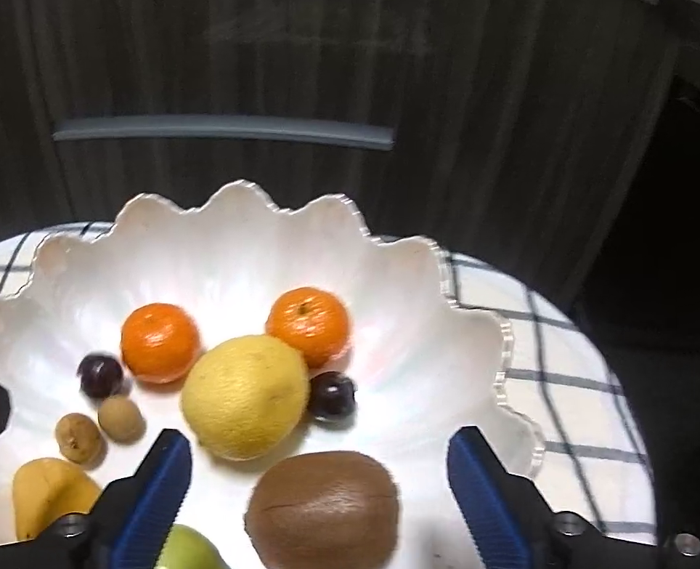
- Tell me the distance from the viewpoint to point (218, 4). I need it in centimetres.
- 51.8cm
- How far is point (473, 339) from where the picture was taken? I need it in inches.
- 8.4in
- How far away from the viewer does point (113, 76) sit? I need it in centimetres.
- 58.3cm
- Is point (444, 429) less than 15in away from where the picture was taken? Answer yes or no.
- Yes
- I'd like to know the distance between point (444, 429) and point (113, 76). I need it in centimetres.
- 69.0cm
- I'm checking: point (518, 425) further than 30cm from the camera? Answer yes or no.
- No
